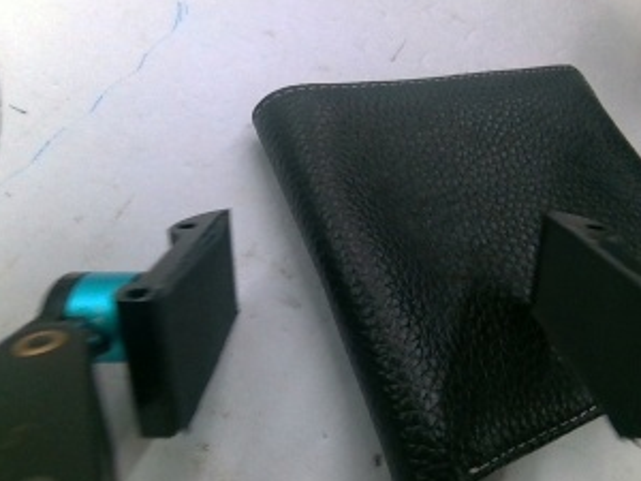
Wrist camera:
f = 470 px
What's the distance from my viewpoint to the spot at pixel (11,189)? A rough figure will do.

4 in

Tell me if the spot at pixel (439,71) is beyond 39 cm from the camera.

nope

